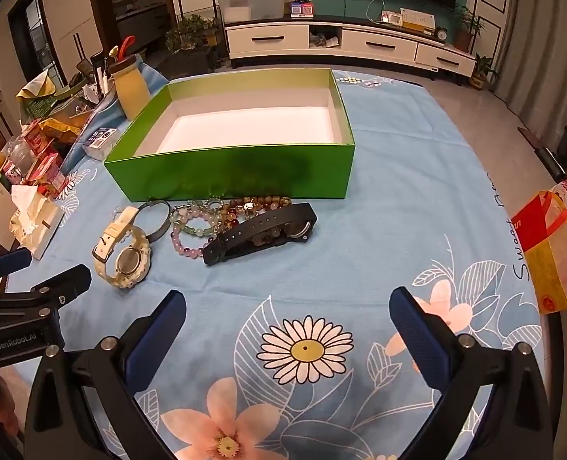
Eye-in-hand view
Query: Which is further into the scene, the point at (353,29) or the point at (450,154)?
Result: point at (353,29)
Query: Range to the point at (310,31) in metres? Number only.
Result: 1.352
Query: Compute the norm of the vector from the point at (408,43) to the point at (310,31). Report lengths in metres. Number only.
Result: 0.749
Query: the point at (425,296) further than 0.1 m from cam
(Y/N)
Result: Y.
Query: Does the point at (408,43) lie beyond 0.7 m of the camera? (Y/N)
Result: Y.
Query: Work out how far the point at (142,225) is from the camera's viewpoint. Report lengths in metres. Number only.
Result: 0.255
